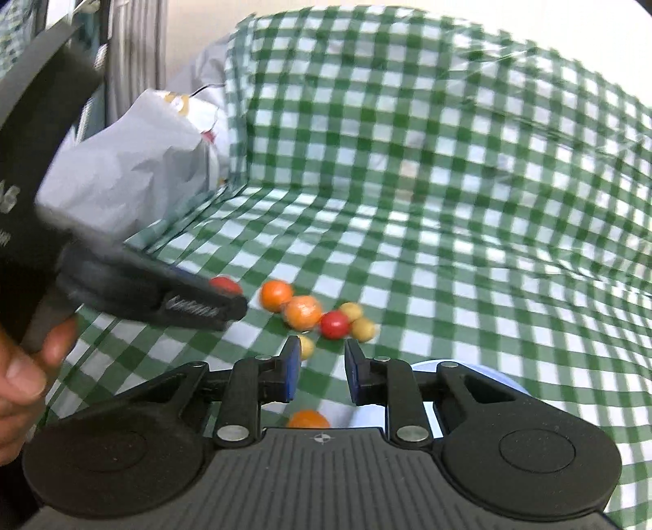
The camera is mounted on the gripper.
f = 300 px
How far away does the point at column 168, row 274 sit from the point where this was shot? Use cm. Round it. Around 9 centimeters
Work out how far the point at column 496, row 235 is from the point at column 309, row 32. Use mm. Around 560 millimeters
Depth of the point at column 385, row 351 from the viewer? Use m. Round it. Around 0.32 meters
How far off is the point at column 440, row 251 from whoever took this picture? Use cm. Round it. Around 47 centimeters
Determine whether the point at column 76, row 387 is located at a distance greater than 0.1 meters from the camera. Yes
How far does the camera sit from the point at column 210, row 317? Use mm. Around 122 millimeters
